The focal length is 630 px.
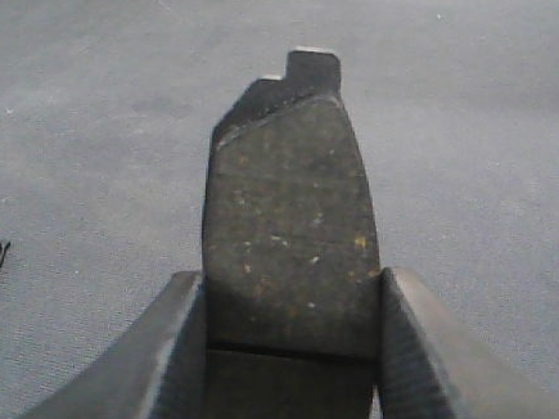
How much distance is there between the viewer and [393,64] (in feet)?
2.551

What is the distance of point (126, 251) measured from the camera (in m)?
0.519

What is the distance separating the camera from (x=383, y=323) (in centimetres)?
11.7

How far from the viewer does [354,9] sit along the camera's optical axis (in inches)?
36.69

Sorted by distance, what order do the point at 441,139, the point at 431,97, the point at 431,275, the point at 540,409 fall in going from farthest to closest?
the point at 431,97, the point at 441,139, the point at 431,275, the point at 540,409

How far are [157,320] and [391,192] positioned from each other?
483 millimetres

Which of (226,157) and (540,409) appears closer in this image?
(540,409)

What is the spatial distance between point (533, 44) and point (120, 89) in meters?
0.529

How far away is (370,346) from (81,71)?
0.742 metres

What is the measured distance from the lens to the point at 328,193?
119 mm

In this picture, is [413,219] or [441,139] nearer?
[413,219]

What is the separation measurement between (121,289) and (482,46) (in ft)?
1.874

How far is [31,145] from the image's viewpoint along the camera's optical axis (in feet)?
2.130

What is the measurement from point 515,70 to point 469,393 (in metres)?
0.748

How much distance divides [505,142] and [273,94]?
558 millimetres

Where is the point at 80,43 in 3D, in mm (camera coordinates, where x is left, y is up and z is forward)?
(268, 225, 854)

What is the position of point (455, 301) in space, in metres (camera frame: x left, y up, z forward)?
(-0.127, -0.066, 0.465)

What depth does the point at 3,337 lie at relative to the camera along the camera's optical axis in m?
0.455

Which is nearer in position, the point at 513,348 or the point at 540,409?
the point at 540,409

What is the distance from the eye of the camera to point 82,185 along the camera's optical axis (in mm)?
592

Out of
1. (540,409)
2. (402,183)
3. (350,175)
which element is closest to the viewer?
(540,409)

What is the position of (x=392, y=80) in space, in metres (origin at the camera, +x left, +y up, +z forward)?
(-0.134, 0.153, 0.743)

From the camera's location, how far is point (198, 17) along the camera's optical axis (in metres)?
0.919
